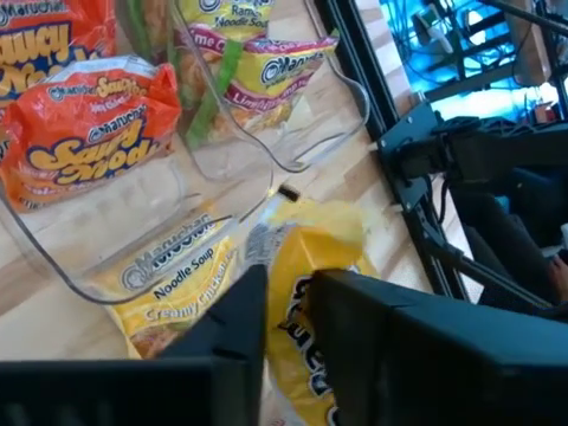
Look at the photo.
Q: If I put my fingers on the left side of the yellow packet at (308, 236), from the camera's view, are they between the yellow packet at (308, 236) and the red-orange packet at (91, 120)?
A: yes
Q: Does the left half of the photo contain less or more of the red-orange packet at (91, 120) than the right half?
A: more
